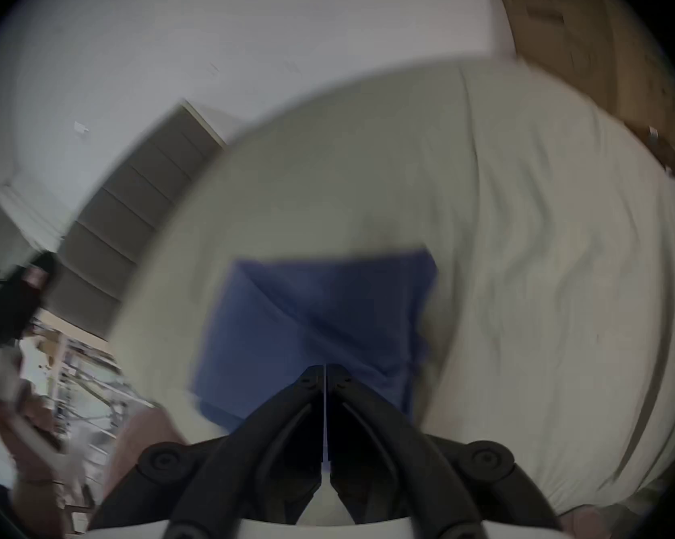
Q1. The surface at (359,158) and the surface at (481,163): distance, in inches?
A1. 6.5 inches

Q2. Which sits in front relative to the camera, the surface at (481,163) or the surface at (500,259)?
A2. the surface at (500,259)

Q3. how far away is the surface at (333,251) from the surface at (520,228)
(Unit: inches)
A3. 7.3 inches

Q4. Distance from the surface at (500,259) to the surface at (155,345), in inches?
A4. 21.0 inches

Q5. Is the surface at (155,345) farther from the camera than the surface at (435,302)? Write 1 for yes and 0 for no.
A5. 1

